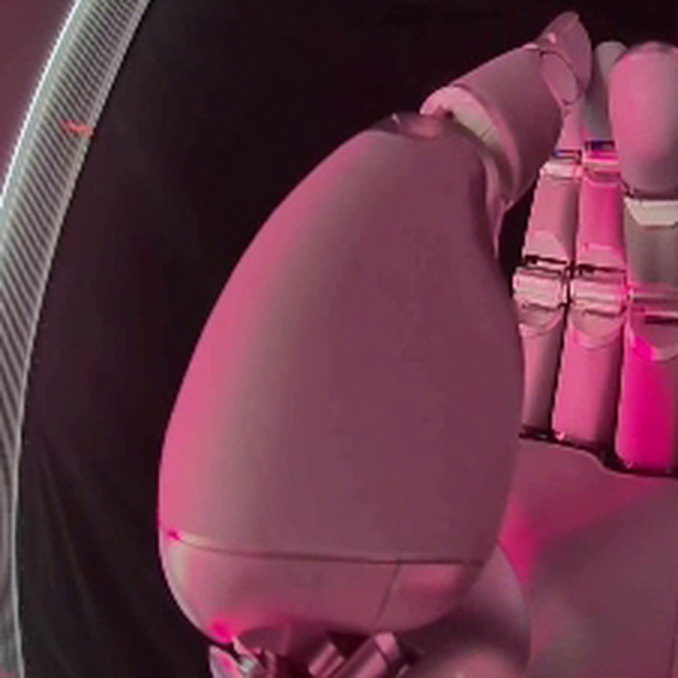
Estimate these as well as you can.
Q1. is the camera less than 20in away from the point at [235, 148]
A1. no

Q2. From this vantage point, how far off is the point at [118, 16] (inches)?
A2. around 49.5in

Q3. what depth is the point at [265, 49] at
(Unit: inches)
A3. around 34.3in

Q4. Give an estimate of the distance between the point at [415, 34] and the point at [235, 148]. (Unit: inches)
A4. around 18.3in

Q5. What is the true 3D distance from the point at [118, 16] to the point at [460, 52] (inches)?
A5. around 53.3in

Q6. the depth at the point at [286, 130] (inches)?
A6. around 32.1in

